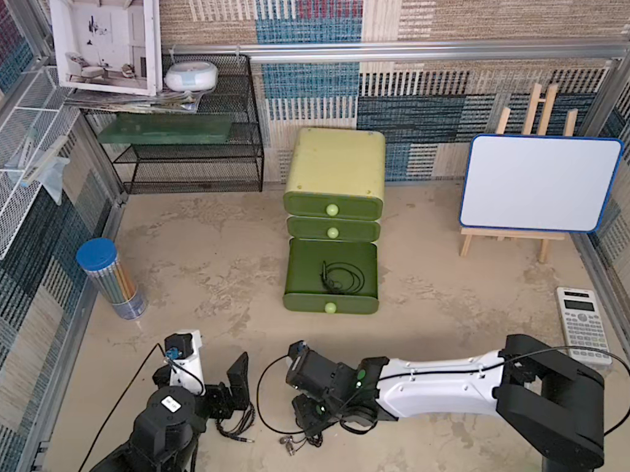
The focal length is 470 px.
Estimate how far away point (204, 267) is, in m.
1.08
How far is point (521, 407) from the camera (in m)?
0.46
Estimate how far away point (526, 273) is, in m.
1.06
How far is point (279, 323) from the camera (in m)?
0.99
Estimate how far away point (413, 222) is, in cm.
115.9
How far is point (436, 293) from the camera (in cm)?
102.3
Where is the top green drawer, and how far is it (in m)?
(311, 205), 0.923 m
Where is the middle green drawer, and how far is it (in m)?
(312, 227), 0.983 m
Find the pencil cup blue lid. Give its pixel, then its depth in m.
(99, 258), 0.849 m
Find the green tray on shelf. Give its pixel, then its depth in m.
(163, 131), 0.951 m
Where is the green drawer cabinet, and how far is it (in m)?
(333, 197), 0.925 m
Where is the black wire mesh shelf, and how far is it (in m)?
(199, 140), 0.955 m
